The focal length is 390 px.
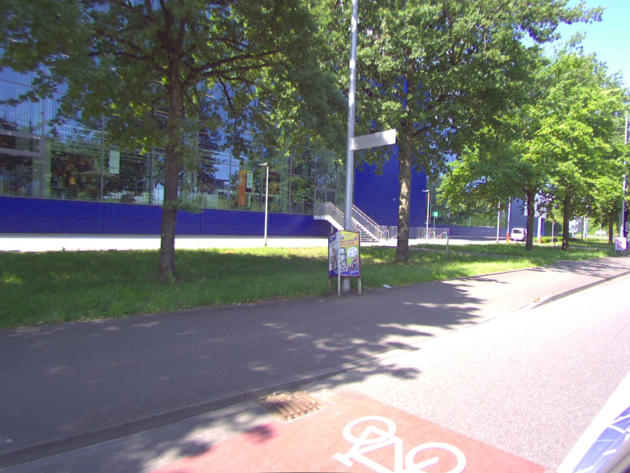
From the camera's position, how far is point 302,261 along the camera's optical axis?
15374mm

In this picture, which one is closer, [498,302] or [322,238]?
[498,302]

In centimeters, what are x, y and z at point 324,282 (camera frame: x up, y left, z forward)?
(-90, -19, 808)

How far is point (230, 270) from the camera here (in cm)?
1124

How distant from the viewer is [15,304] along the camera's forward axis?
17.3 ft

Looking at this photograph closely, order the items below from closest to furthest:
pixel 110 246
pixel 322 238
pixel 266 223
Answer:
pixel 110 246 → pixel 266 223 → pixel 322 238

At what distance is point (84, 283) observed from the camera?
312 inches

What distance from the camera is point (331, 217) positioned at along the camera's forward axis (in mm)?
30544

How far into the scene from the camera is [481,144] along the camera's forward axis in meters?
15.5

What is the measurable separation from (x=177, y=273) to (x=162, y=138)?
3.33 meters

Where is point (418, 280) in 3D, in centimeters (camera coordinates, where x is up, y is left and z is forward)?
(-106, -262, 1003)

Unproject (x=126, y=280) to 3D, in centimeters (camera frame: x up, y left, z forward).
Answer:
(-96, 428, 876)

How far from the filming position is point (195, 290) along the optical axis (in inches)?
271

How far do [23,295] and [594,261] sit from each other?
2242cm

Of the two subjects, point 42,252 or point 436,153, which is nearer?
point 42,252

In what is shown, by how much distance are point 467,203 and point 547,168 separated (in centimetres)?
635

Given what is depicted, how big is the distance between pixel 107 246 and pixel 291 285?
11.0 meters

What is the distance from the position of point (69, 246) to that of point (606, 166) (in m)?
28.8

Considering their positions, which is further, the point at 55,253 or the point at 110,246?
the point at 110,246

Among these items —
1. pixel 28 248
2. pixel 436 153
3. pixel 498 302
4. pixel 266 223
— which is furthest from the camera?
pixel 266 223

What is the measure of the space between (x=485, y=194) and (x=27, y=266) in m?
29.2

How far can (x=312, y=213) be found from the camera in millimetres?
31864

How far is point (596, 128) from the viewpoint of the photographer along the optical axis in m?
25.2
